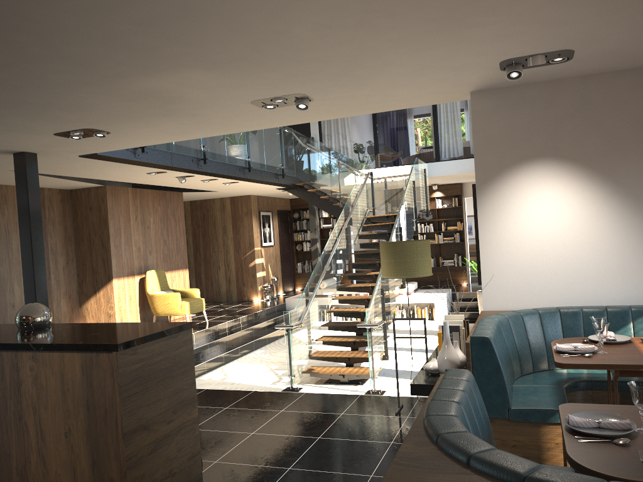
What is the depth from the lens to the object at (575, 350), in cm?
366.2
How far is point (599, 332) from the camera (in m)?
3.762
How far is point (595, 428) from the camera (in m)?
2.257
